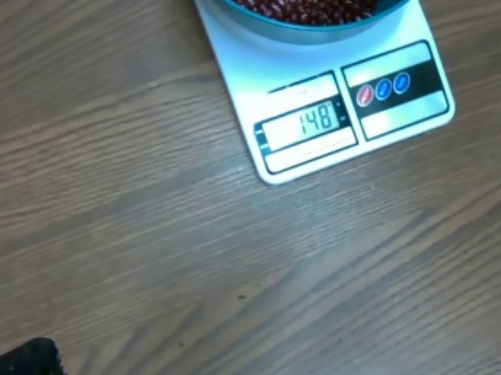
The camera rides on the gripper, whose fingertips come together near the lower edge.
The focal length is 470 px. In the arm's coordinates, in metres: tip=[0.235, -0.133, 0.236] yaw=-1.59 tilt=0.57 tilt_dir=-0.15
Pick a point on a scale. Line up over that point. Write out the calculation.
Scale: pixel (329, 109)
Where the gripper would land: (262, 285)
Error right in the picture: about 0.045 m
Error up in the picture: about 0.124 m
Picture right, in the arm's axes = (cos(yaw), sin(yaw)) = (cos(-1.59), sin(-1.59)) = (-0.019, -1.000)
Picture up, in the arm's axes = (-sin(yaw), cos(yaw)) = (1.000, -0.019)
Move = error right * picture right + error up * picture up = 0.045 * (-0.019, -1.000) + 0.124 * (1.000, -0.019) = (0.123, -0.047) m
Goal = tip + move = (0.235, -0.133) + (0.123, -0.047) = (0.358, -0.180) m
Length of the move = sqrt(0.123^2 + (-0.047)^2) = 0.132 m
Already lined up (within 0.02 m)? 0.132 >= 0.02, so no
